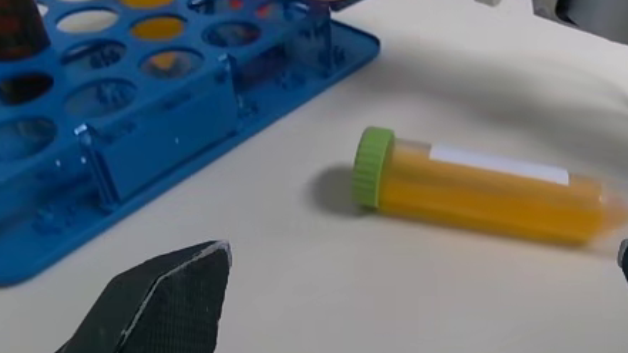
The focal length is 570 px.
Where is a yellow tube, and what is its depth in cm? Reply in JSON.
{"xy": [439, 184], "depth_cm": 23.7}
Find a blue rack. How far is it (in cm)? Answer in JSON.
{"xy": [22, 181], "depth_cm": 20.6}
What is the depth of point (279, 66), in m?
0.304
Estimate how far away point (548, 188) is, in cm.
23.1
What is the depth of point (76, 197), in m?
0.234
